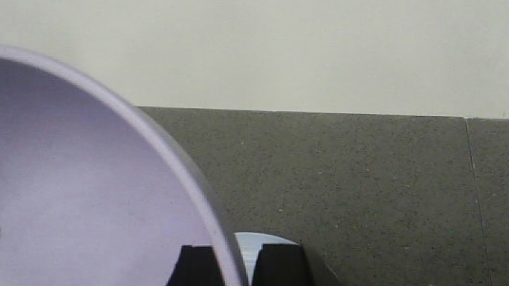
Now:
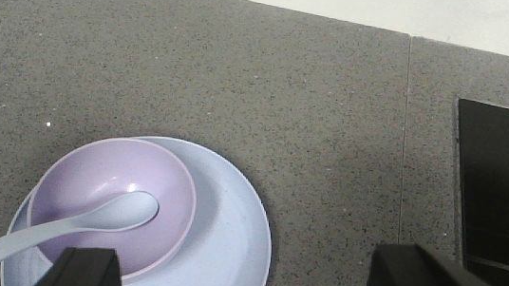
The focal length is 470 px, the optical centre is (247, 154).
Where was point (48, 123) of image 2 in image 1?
hidden
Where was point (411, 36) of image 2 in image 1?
[466, 118]
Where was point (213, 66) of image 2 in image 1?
[279, 169]
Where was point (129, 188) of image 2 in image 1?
hidden
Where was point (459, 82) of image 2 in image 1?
out of view
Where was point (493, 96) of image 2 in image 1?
out of view
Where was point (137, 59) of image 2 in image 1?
[211, 173]
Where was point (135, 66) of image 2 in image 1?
[210, 179]
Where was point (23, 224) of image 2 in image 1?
out of view
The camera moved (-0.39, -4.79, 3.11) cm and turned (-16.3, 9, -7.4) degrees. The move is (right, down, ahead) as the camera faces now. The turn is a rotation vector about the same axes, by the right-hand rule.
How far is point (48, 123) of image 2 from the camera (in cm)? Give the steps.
Same point in image 1: hidden, so can't triangulate
Estimated depth: about 49.7 cm
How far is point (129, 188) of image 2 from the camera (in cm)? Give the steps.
Same point in image 1: hidden, so can't triangulate
Estimated depth: about 44.0 cm
